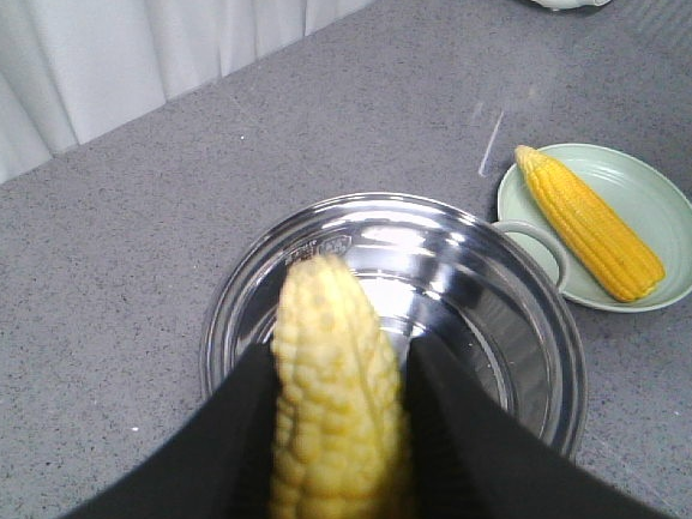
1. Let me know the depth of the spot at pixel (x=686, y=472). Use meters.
0.466 meters
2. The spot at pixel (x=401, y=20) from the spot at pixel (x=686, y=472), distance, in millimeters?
571 millimeters
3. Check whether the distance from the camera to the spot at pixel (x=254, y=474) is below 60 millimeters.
nope
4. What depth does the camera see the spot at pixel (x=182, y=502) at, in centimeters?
6.8 centimeters
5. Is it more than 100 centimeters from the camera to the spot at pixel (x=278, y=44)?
nope
